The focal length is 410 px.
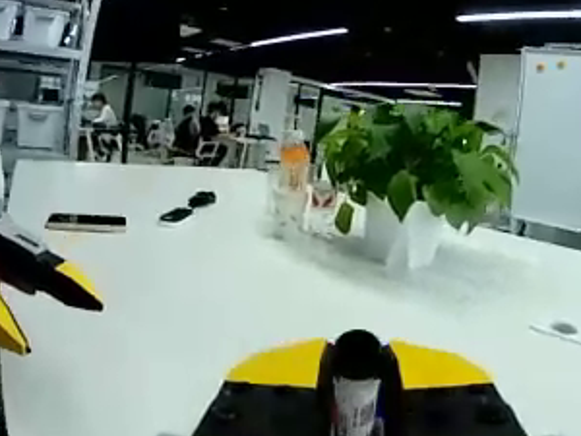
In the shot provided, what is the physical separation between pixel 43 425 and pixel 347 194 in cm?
64.8

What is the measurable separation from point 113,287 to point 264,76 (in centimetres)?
527.2

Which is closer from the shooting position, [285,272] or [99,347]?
[99,347]

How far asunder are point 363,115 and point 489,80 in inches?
188.25

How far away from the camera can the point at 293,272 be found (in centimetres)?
65.5

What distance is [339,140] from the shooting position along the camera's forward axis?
0.727 meters

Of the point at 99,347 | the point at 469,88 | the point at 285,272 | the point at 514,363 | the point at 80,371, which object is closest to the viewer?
the point at 80,371

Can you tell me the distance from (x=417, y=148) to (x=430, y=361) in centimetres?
57.4

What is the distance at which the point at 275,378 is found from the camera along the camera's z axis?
0.091 meters

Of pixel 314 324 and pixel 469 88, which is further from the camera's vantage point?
pixel 469 88

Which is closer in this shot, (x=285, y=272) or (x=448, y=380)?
(x=448, y=380)

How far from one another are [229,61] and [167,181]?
4651 millimetres

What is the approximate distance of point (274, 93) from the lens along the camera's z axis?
5.425 m

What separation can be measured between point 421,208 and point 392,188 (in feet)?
0.345

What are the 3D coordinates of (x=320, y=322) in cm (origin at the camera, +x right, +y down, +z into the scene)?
(3.4, 12.8, 48.6)

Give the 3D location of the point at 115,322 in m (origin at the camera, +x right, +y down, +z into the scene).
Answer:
(-0.192, 0.118, 0.408)

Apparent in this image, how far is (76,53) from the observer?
1.792 meters

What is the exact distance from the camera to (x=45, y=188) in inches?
37.65

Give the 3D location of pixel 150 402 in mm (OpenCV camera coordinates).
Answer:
(-116, 151, 295)

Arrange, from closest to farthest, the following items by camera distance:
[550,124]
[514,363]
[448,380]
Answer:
[448,380] → [514,363] → [550,124]

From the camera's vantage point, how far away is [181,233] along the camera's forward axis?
0.783 m

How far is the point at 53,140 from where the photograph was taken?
212.6 cm

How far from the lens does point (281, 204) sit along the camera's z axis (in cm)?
87.4
